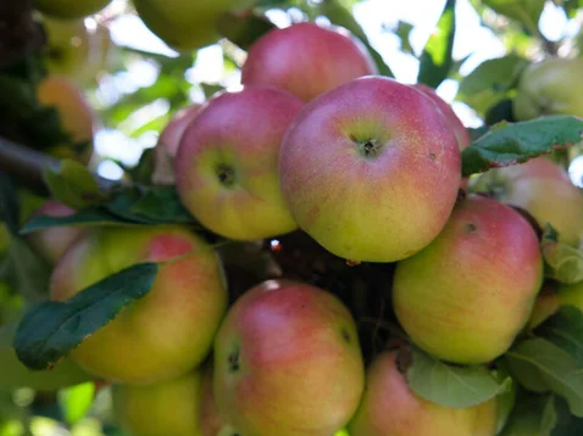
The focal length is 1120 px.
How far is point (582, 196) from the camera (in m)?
0.512
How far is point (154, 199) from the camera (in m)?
0.498
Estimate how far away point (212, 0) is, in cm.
58.2
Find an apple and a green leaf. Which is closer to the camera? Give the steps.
Apple: at (370, 169), depth ≈ 41.0 cm
Green leaf: at (78, 316), depth ≈ 45.2 cm
Depths: 41.0 < 45.2
Answer: apple
